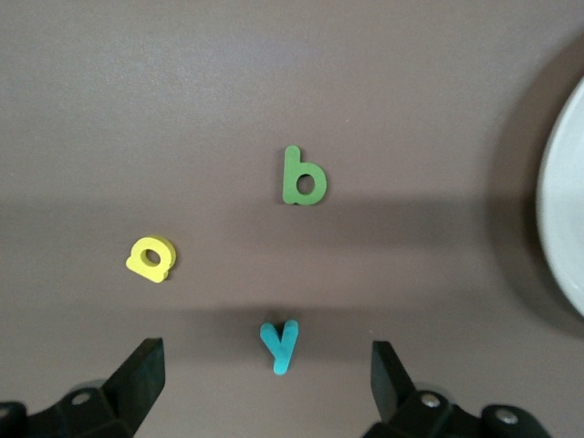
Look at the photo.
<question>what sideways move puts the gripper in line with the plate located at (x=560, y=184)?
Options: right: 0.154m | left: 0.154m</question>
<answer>right: 0.154m</answer>
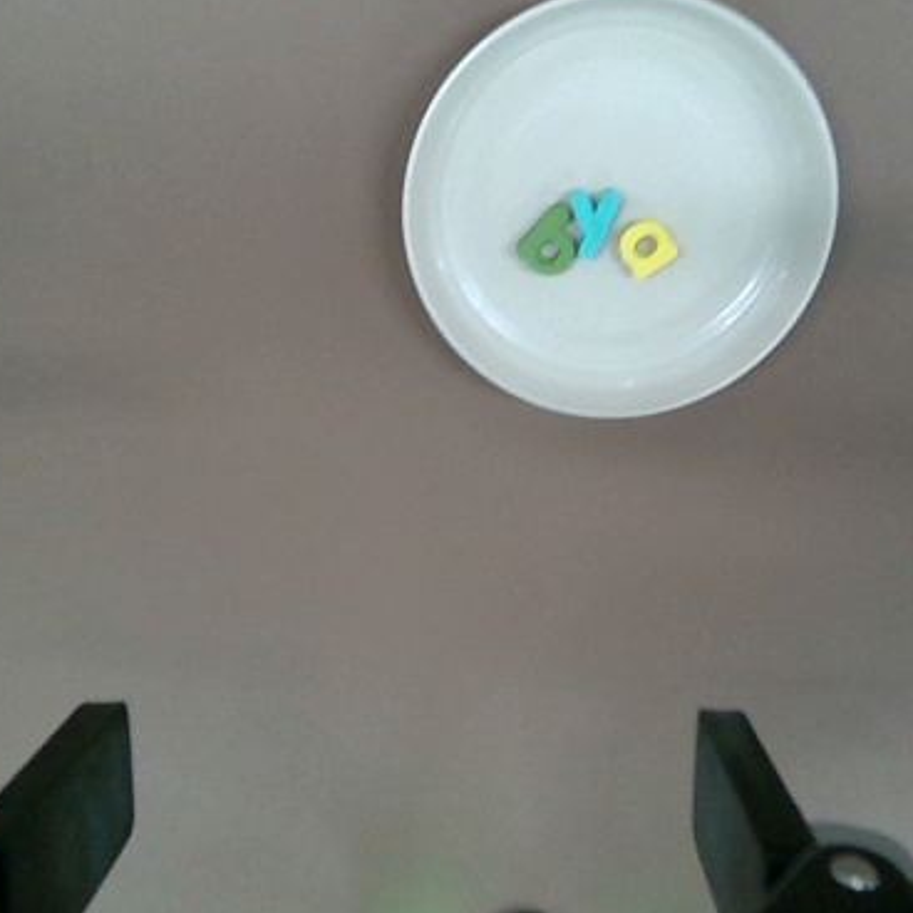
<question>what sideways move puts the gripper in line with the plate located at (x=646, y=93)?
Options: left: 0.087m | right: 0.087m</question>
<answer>right: 0.087m</answer>
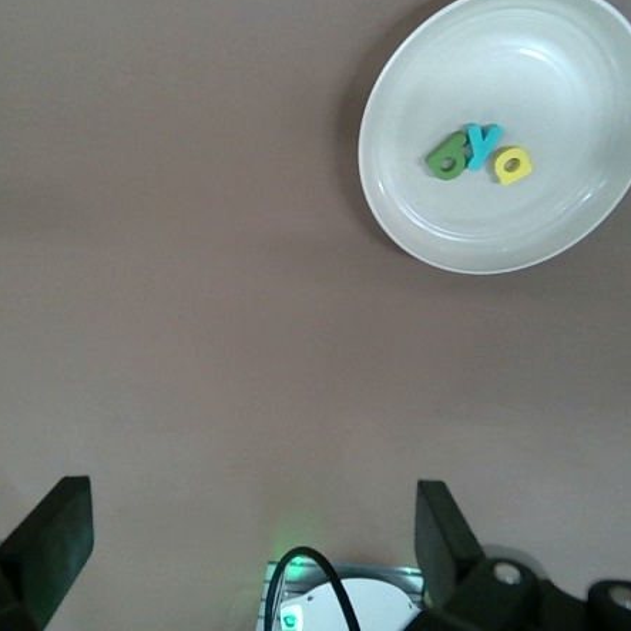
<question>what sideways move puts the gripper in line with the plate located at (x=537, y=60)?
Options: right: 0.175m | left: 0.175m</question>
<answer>right: 0.175m</answer>
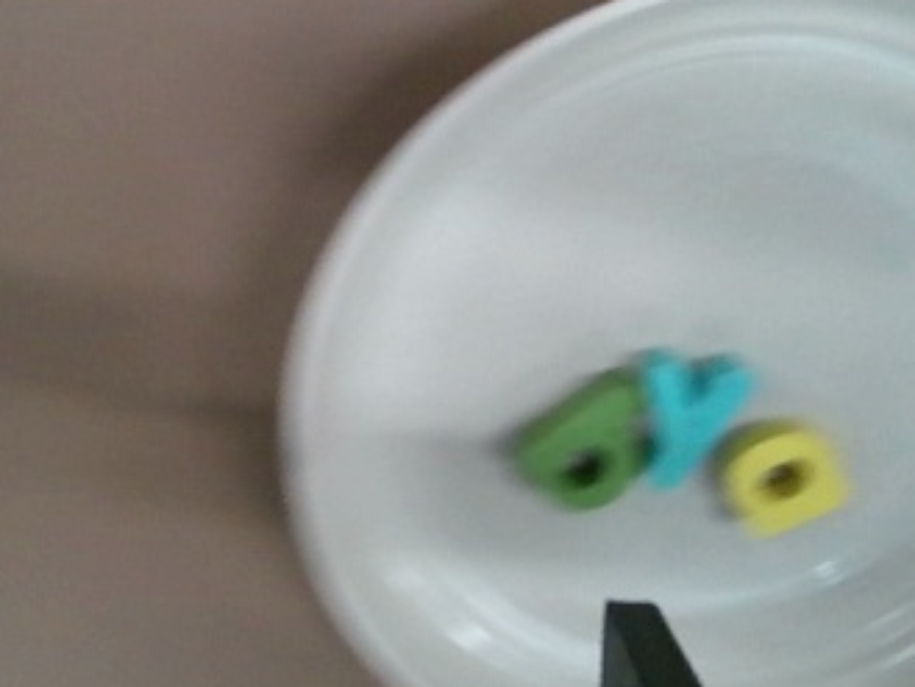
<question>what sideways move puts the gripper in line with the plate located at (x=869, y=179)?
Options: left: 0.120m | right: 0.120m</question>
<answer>right: 0.120m</answer>
